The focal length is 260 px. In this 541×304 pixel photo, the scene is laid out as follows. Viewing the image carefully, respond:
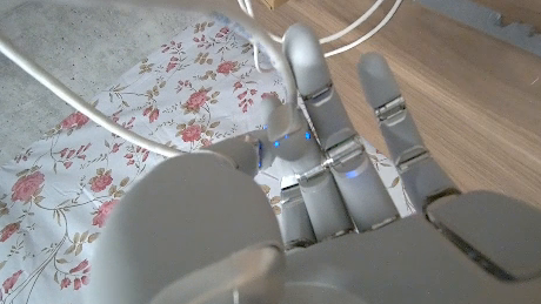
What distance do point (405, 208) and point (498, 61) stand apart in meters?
0.241

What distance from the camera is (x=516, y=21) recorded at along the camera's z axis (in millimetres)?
214

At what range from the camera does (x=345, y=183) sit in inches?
4.39

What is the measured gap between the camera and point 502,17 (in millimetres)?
221

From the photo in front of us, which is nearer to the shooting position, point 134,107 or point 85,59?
point 134,107

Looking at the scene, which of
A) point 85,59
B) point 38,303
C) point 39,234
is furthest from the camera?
point 85,59

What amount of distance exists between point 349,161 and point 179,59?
79.4 cm

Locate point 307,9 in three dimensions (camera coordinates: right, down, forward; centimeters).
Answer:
(6.2, -21.2, 43.9)

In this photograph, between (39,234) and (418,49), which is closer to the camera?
(418,49)

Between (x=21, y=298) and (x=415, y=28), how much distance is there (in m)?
0.728

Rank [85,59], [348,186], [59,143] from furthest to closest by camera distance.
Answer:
1. [85,59]
2. [59,143]
3. [348,186]

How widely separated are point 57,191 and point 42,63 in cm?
38.3

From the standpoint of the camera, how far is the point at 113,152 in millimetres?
656

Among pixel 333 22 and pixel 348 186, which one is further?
pixel 333 22

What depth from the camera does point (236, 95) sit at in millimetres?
664

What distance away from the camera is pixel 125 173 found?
23.94 inches

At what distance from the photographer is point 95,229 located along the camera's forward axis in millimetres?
535

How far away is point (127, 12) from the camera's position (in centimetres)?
83.6

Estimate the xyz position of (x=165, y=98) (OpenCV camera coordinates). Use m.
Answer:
(-0.279, -0.130, 0.726)

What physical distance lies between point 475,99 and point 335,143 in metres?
0.258

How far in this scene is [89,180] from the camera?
0.621 meters

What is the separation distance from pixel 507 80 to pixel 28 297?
753 mm

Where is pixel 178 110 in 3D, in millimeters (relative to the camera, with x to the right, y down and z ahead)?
(-232, -93, 683)
